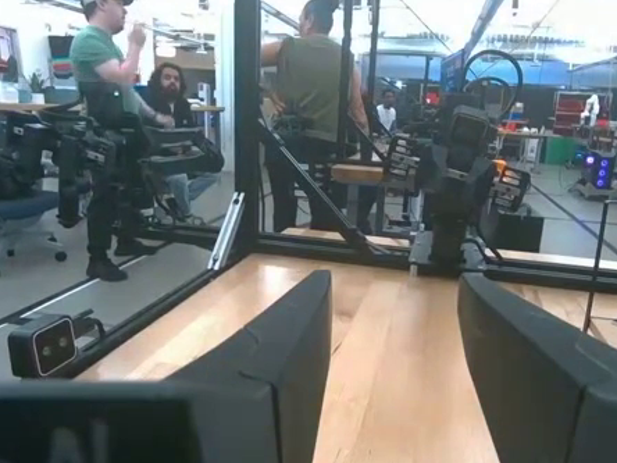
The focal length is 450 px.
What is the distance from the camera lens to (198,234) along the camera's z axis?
0.860 metres

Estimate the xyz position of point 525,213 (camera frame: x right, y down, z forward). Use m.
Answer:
(1.230, -0.102, 2.426)

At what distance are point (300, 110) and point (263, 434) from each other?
219.4 cm

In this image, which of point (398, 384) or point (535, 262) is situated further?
point (535, 262)

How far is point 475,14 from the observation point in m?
4.148

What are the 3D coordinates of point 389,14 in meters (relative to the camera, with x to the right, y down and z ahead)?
(0.799, -2.116, 4.288)

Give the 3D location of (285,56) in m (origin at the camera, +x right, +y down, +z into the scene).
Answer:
(-0.105, -0.847, 2.178)

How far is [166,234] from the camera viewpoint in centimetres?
87.5

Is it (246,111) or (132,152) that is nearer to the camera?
(246,111)

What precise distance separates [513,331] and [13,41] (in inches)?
187.75

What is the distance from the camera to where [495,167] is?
560 millimetres

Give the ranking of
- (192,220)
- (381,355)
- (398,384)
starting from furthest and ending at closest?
(192,220), (381,355), (398,384)

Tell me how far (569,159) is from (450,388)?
5.082 m

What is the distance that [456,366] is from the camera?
0.471 meters

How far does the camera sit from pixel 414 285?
0.693 meters

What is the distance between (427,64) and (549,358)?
4.747 metres

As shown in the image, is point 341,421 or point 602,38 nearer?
point 341,421

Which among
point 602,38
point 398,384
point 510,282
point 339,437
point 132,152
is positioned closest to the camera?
point 339,437

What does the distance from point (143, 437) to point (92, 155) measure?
0.802 metres

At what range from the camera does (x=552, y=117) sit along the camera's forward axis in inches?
180.39

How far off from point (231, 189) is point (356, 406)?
558mm

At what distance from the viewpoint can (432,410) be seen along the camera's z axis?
1.315 feet

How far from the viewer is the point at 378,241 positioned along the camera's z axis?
874 millimetres
